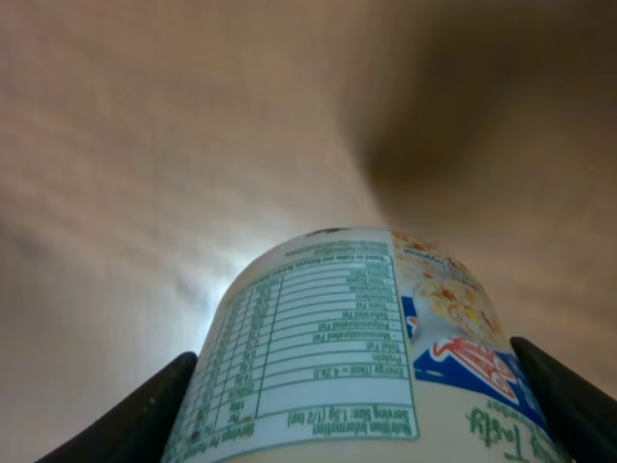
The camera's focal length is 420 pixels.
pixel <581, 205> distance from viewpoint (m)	0.16
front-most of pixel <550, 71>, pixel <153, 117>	pixel <550, 71>
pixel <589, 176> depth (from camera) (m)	0.16
